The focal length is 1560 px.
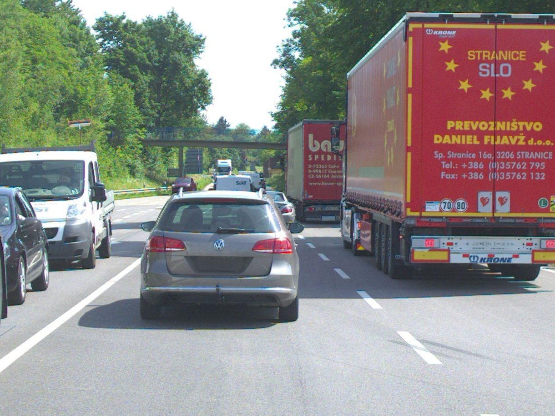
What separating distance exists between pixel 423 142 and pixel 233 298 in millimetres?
6260

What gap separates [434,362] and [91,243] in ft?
47.1

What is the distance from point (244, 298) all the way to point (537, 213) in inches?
281

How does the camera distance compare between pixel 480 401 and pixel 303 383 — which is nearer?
pixel 480 401

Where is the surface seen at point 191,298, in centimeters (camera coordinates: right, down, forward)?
(-89, 93, 1607)

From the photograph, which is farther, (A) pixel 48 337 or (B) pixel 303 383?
(A) pixel 48 337

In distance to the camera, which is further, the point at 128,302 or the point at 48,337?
the point at 128,302

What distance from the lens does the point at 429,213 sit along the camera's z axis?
21947 millimetres

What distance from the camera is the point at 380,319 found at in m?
18.1

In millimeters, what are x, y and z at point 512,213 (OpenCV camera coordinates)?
(3300, 79, 21873)

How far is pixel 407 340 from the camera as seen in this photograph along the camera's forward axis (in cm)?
1561

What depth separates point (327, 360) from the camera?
13.8m

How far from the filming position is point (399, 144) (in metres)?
25.7

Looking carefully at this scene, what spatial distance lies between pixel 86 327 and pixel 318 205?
42.3 m

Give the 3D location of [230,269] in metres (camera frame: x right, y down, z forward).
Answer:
(-0.49, 0.64, 16.20)

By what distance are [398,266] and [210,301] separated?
1080 centimetres

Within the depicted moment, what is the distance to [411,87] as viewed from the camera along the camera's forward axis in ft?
78.0

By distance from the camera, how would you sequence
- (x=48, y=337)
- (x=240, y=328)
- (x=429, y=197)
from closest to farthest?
(x=48, y=337)
(x=240, y=328)
(x=429, y=197)

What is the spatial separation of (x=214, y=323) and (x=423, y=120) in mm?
5485

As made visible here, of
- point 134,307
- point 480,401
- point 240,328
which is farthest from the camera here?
point 134,307

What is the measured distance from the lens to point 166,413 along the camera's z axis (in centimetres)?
1044

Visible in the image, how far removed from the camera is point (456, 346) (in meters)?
15.1

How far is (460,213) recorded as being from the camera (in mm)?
22047
